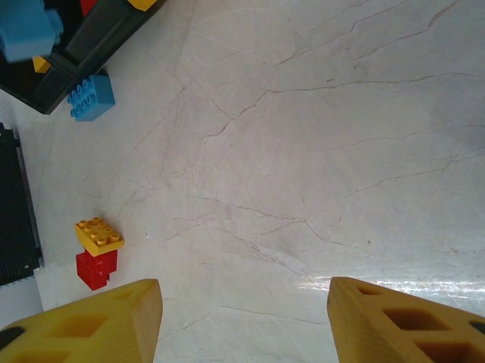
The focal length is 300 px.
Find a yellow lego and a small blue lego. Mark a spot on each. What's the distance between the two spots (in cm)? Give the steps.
Yellow lego: at (98, 238), depth ≈ 34.5 cm
Small blue lego: at (92, 98), depth ≈ 30.3 cm
Difference across the image ≈ 15.2 cm
Depth difference = 34.5 - 30.3 = 4.2 cm
Total distance = √(difference across the image² + depth difference²) = √(15.2² + 4.2²) = 15.8 cm
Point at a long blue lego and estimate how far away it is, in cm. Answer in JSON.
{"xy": [31, 29], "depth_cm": 13.4}
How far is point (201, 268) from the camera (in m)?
0.26
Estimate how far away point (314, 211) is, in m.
0.18
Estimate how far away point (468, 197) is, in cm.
13.2
